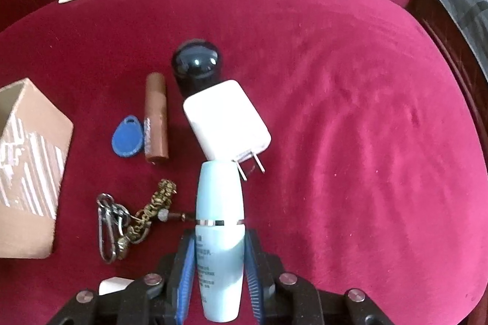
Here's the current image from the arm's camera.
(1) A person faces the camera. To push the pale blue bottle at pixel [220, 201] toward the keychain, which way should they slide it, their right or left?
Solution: Right
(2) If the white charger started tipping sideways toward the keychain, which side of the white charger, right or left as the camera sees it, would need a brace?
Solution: Left
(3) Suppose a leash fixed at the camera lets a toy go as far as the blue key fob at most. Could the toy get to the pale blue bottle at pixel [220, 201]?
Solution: Yes
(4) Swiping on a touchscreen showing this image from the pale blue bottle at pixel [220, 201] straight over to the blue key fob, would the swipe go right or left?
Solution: Left
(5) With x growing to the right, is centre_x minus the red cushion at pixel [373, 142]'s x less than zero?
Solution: Yes
